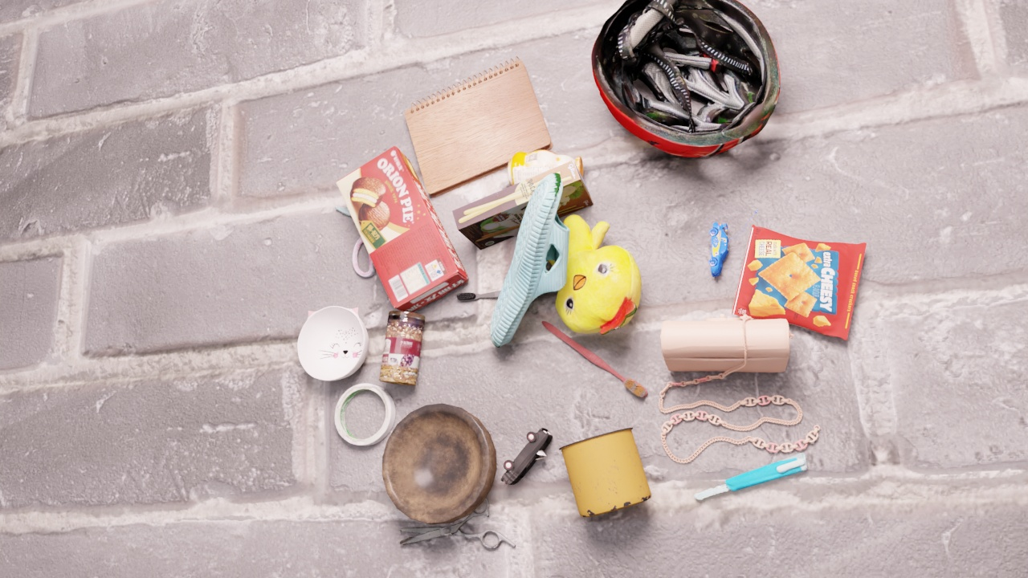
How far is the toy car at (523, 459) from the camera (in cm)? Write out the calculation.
Edges: (548, 429), (505, 483)
Physical span across the line of sight ≈ 9.5 cm
Span in pixels = √((548 - 505)² + (483 - 429)²) = 69 px
Focal length ≈ 740 px
Depth = focal length × physical span / span in pixels = 740 × 9.5 / 69 = 101.9 cm
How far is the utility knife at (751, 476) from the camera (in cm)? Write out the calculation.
Edges: (694, 498), (806, 460)
Physical span across the line of sight ≈ 15.2 cm
Span in pixels = √((806 - 694)² + (498 - 460)²) = 118 px
Depth = focal length × physical span / span in pixels = 740 × 15.2 / 118 = 95.3 cm
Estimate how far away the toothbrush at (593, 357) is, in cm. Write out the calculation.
Edges: (542, 324), (647, 396)
Physical span across the line of sight ≈ 17.9 cm
Span in pixels = √((647 - 542)² + (396 - 324)²) = 127 px
Depth = focal length × physical span / span in pixels = 740 × 17.9 / 127 = 104.3 cm
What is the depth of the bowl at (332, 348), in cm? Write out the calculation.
Edges: (332, 305), (332, 381)
Physical span across the line of sight ≈ 11.7 cm
Span in pixels = 381 - 305 = 76 px
Depth = focal length × physical span / span in pixels = 740 × 11.7 / 76 = 113.9 cm
